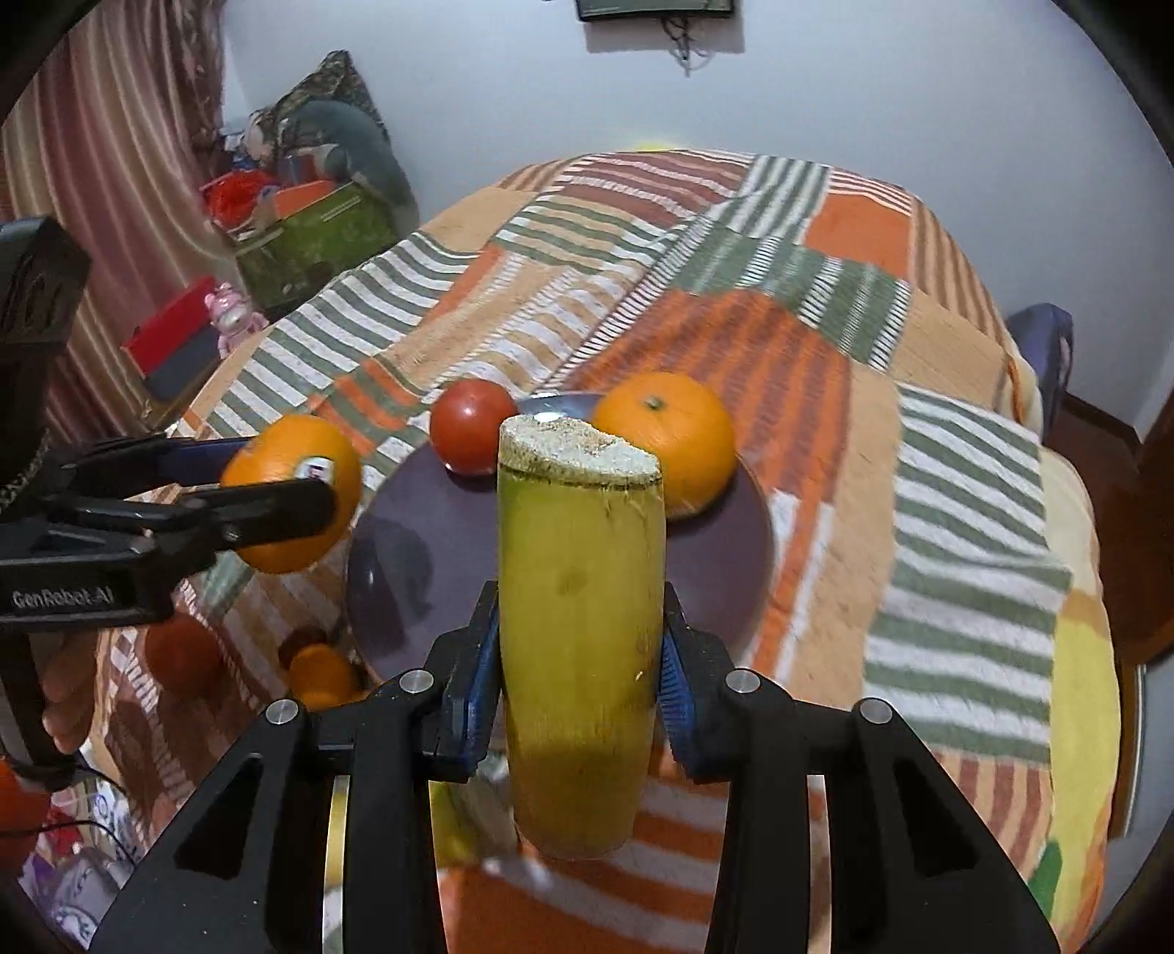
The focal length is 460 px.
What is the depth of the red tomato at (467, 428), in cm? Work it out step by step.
Physical size ~ 4.8 cm
Endpoints: (451, 470), (486, 381)
Size in pixels = sqrt((486 - 451)**2 + (470 - 381)**2) = 96 px
Depth = focal length * physical size / size in pixels = 460 * 4.8 / 96 = 23.0 cm
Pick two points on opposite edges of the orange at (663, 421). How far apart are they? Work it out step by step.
Physical size ~ 6.3 cm
Endpoints: (629, 379), (721, 492)
Size in pixels = sqrt((721 - 629)**2 + (492 - 379)**2) = 146 px
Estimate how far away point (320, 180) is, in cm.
106.6
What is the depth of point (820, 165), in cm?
44.7
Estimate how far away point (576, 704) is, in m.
0.081
